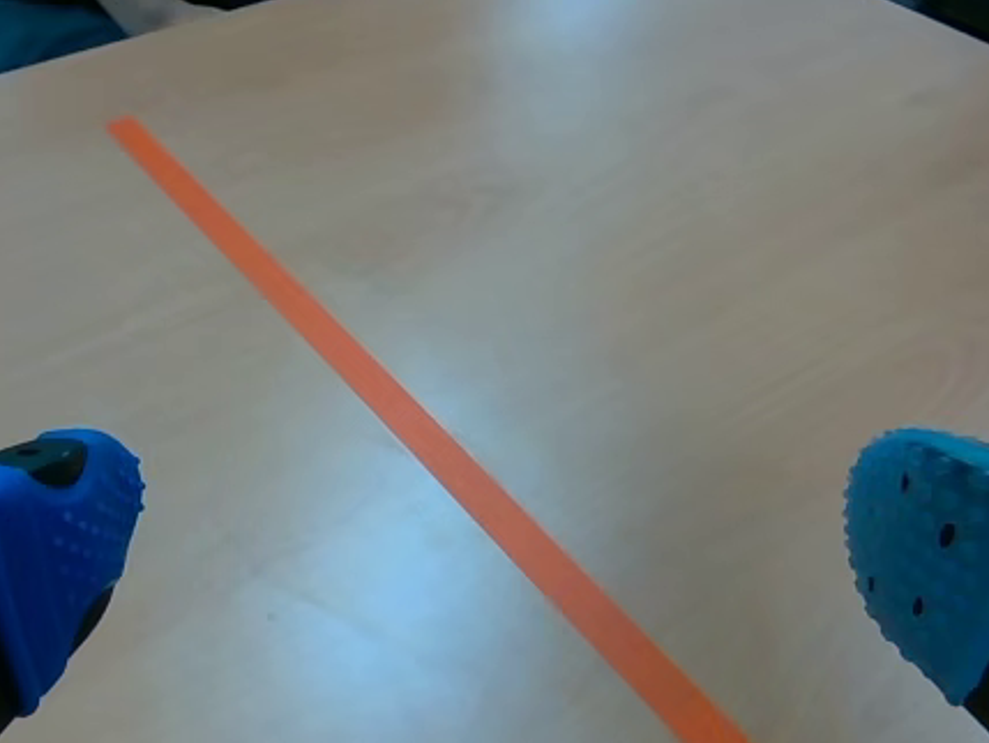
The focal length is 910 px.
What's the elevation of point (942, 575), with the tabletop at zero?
236 millimeters
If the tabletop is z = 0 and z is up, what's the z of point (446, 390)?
0 millimeters
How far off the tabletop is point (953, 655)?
231 millimeters
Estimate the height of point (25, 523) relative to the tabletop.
234 millimeters
